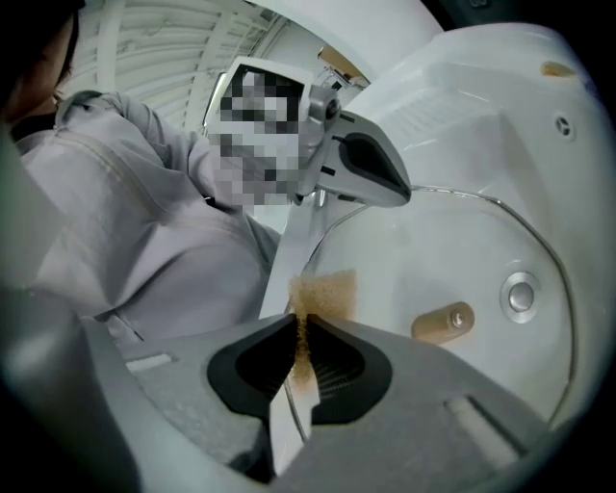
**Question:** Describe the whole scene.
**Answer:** A gripper in the foreground holds a spongy tan piece over a glossy white basin or tub with a round metal fitting. A person in a light jacket is on the left, and another gripper-like device with a partly pixelated area is near the top centre. A ribbed white ceiling or wall is visible behind them.

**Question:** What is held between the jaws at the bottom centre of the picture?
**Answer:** It looks like a piece of sponge.

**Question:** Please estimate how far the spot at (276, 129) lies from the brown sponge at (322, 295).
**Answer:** About 0.127 meters

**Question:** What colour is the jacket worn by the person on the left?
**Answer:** Light grey

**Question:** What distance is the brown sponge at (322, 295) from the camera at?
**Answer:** About 0.121 meters

